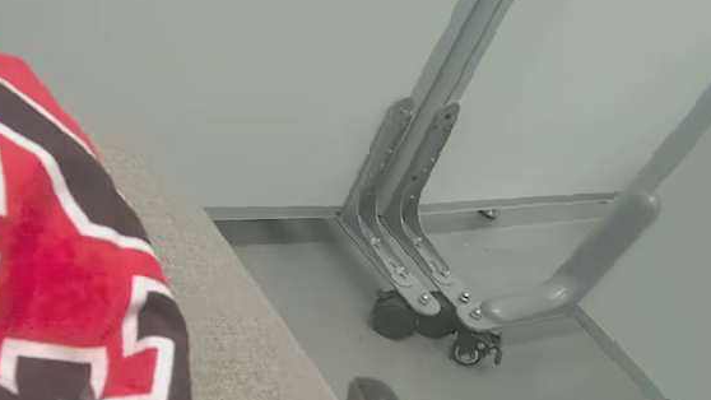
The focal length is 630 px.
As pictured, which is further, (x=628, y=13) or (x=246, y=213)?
(x=628, y=13)

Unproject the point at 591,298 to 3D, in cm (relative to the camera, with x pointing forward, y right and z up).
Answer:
(84.2, 28.2, -12.4)

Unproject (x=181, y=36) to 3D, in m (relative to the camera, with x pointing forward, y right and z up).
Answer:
(0.640, -0.173, 0.161)

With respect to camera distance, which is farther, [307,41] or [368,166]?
[368,166]

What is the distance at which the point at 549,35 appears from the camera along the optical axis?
0.914 metres

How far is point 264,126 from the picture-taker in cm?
76.5

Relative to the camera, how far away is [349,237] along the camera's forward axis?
2.885ft

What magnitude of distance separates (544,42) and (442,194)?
0.763ft

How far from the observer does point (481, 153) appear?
99.8cm

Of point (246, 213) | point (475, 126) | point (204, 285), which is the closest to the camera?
point (204, 285)

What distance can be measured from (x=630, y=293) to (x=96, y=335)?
791 mm

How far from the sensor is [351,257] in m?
0.882

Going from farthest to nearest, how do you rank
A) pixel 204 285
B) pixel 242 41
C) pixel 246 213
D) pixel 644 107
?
1. pixel 644 107
2. pixel 246 213
3. pixel 242 41
4. pixel 204 285

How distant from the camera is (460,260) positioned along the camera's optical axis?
3.333ft

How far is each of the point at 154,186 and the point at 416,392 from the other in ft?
1.751

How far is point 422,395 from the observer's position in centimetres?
72.3

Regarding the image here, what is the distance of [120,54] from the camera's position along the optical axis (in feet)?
2.004

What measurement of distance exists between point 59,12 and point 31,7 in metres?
0.024

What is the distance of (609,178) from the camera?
1241mm

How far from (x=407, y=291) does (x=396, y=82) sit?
25.3 cm

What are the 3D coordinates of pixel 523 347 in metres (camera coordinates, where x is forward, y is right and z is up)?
(0.879, 0.217, -0.195)

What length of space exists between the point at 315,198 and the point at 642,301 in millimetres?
407
